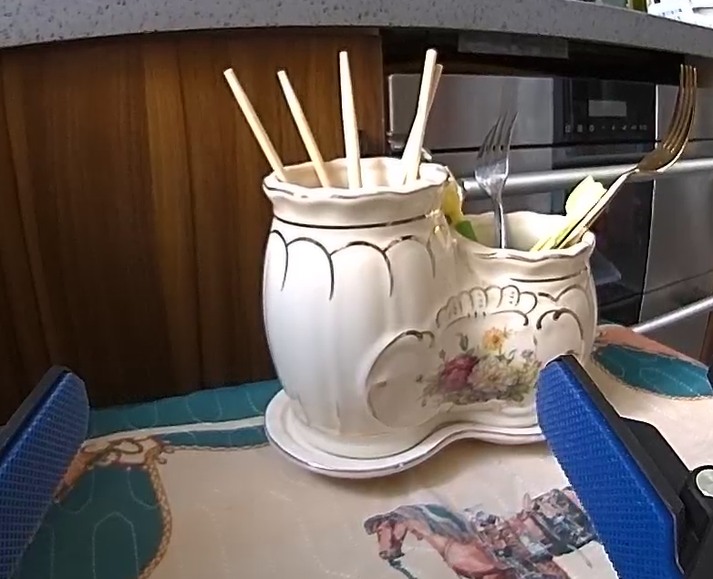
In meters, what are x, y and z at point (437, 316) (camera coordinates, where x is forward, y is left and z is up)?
(0.241, -0.035, -0.012)

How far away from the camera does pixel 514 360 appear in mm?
259

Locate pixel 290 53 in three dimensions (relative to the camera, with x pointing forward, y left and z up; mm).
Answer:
(449, 55, 202)

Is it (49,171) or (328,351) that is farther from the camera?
(49,171)

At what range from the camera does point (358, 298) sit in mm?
228

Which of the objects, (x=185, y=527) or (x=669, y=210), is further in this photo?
(x=669, y=210)

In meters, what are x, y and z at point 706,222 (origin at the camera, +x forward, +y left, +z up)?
(0.729, -0.532, 0.082)

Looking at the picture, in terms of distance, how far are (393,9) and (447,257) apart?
0.297 meters

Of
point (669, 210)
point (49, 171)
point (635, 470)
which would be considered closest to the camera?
point (635, 470)

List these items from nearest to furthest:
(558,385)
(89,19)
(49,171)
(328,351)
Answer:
(558,385) < (328,351) < (89,19) < (49,171)

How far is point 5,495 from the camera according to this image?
72 millimetres

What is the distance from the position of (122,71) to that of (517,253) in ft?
1.125

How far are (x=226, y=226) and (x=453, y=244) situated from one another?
0.273m

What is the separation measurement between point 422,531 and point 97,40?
416mm

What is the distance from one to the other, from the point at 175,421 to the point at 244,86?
0.928ft

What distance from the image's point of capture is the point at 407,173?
0.267 meters

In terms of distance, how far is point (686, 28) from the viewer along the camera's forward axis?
0.584 meters

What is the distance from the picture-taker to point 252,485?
10.62 inches

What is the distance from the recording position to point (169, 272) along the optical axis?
47.0cm

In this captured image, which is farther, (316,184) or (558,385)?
(316,184)

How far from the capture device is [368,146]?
1.640 feet

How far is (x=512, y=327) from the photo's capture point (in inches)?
10.02

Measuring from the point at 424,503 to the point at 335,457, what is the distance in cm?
4.9
